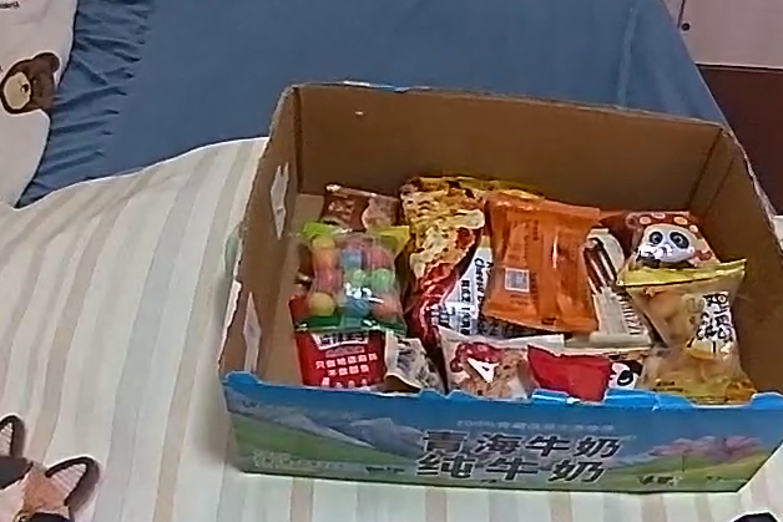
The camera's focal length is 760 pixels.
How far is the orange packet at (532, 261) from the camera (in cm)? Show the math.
True size ≈ 6.5 cm
Endpoints: (492, 260), (585, 264)
Apparent size = sqrt((585 - 492)^2 + (264 - 260)^2) = 93 px
Depth = focal length * true size / apparent size = 760 * 6.5 / 93 = 53.1 cm
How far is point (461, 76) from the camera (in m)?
1.258
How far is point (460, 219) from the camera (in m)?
0.571
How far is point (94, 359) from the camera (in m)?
0.511
